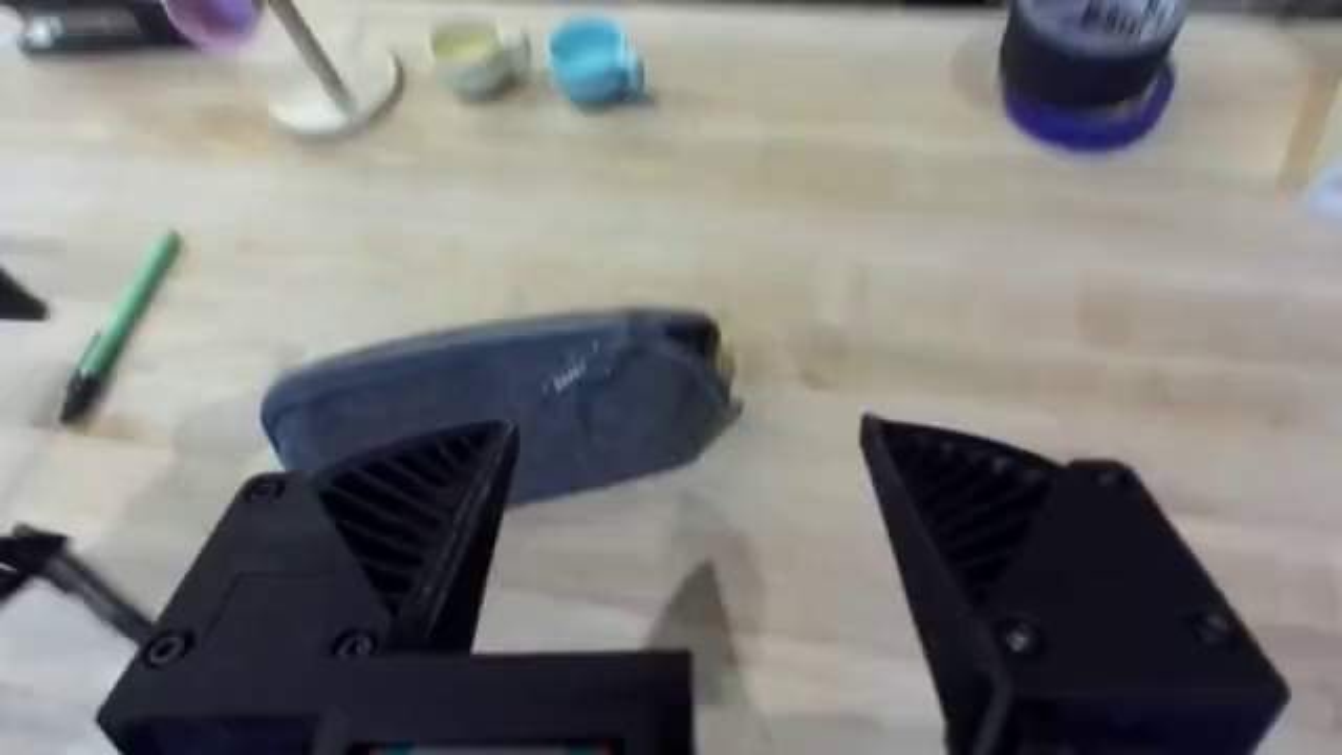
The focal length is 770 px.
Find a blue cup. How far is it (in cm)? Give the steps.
Location: (594, 61)
Opposite edges: (551, 69), (635, 52)
Apparent size = √((635 - 551)² + (69 - 52)²) = 86 px
Physical size ≈ 5.8 cm
Depth = focal length × physical size / apparent size = 770 × 5.8 / 86 = 51.9 cm
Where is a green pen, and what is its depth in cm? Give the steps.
Location: (110, 338)
Opposite edges: (63, 422), (170, 232)
Apparent size = √((170 - 63)² + (422 - 232)²) = 218 px
Physical size ≈ 14.1 cm
Depth = focal length × physical size / apparent size = 770 × 14.1 / 218 = 49.8 cm
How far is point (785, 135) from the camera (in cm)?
51.7
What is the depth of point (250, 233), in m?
0.529
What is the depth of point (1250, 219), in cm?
45.0
